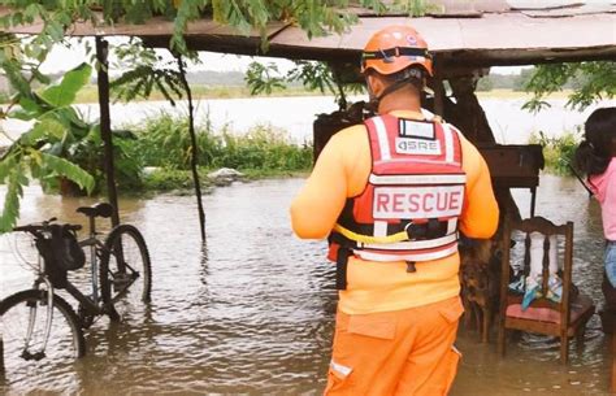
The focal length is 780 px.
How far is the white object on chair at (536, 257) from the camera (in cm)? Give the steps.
Edges: (537, 232), (536, 277)
Physical size ≈ 30.0 cm
Size in the image = √((537 - 536)² + (277 - 232)²) = 45 px
Distance = focal length · physical size / size in the image = 780 · 30.0 / 45 = 520.0 cm
